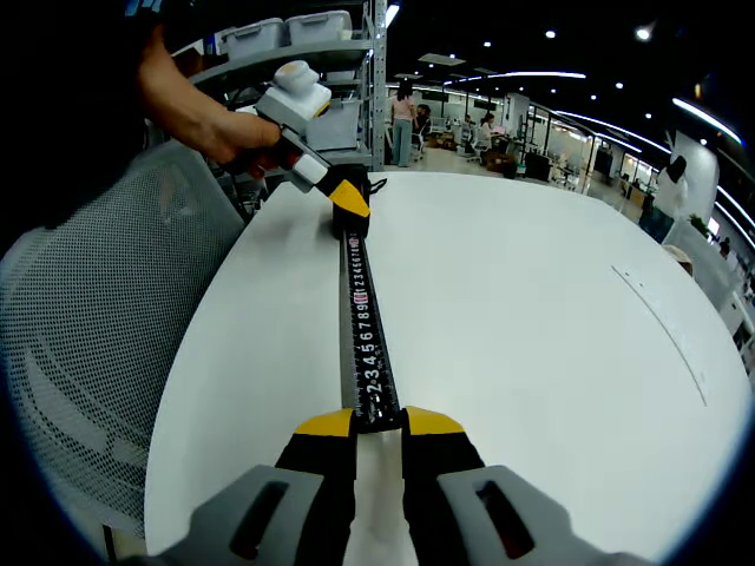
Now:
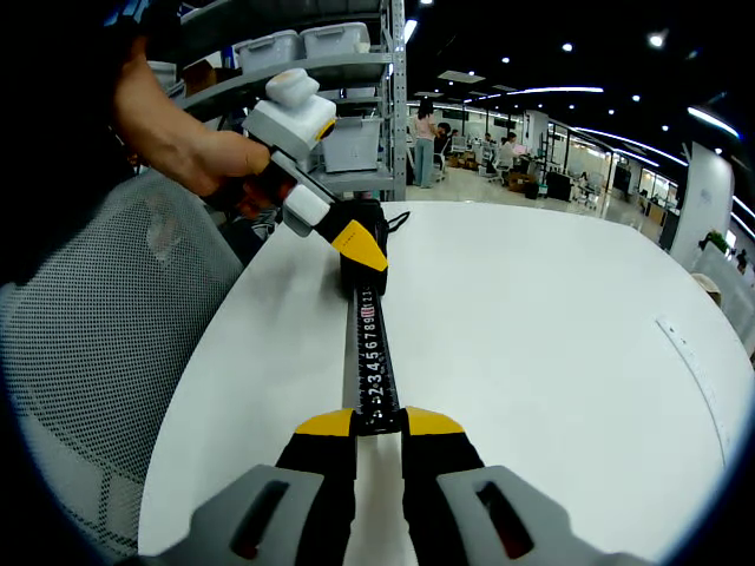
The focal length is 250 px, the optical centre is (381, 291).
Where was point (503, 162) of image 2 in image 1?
[481, 142]
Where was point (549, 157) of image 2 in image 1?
[528, 138]
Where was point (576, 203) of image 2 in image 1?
[555, 183]
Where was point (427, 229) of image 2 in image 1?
[401, 194]
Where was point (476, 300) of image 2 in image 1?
[440, 242]
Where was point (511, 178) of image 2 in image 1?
[489, 158]
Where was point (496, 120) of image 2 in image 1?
[476, 102]
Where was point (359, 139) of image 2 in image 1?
[339, 120]
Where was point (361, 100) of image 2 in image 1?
[341, 83]
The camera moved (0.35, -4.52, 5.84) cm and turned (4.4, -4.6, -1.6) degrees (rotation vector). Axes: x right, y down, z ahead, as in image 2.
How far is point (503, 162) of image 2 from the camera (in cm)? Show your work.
Same point in image 1: (481, 142)
Lens distortion: too large to triangulate
Depth by eye ≈ 405.5 cm
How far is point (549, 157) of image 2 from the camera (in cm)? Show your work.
Same point in image 1: (528, 138)
Lens distortion: too large to triangulate
Depth by eye ≈ 377.4 cm
